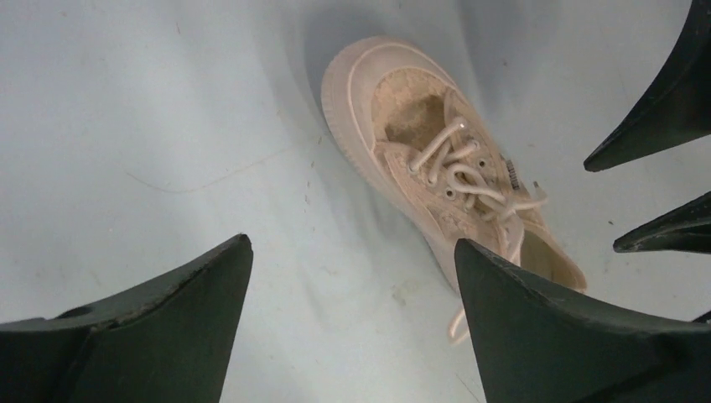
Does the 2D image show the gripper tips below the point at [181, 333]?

no

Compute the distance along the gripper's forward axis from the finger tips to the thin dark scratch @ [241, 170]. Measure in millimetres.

~109 millimetres

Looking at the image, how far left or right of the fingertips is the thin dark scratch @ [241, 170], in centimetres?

left 8 centimetres

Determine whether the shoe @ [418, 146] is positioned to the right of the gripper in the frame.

yes

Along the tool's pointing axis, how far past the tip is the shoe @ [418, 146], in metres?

~0.11 metres

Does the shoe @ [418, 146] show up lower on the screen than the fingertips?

no

